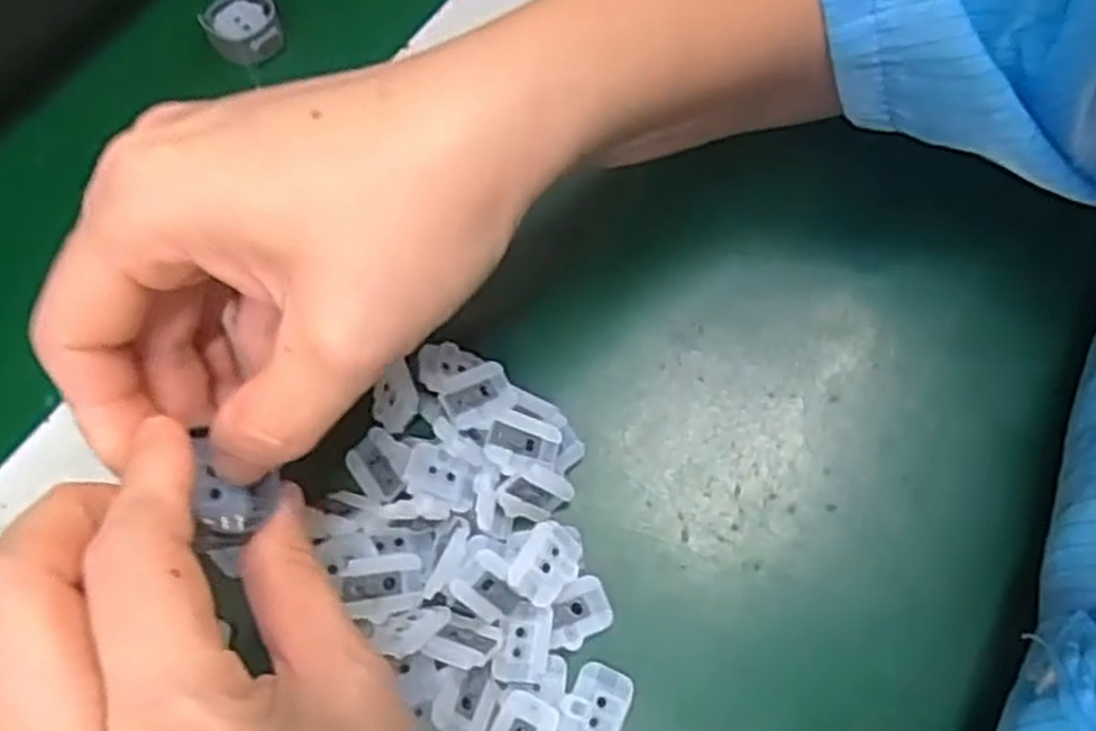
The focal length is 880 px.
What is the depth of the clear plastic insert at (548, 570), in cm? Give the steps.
Opposite edges: (544, 522), (544, 607)
Physical span ≈ 2.3 cm
Apparent span = 607 - 522 = 85 px
Distance = focal length * physical span / apparent span = 880 * 2.3 / 85 = 23.8 cm
